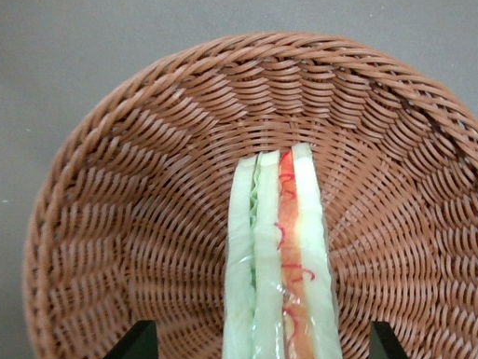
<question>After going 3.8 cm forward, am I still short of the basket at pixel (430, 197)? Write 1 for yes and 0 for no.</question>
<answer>1</answer>
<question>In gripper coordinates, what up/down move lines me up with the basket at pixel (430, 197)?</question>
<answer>Shift 48 mm up.</answer>
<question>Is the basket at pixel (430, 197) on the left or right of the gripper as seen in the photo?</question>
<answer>Going by the photo, right.</answer>
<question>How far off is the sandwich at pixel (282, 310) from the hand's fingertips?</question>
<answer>I'd put it at 14 mm.</answer>
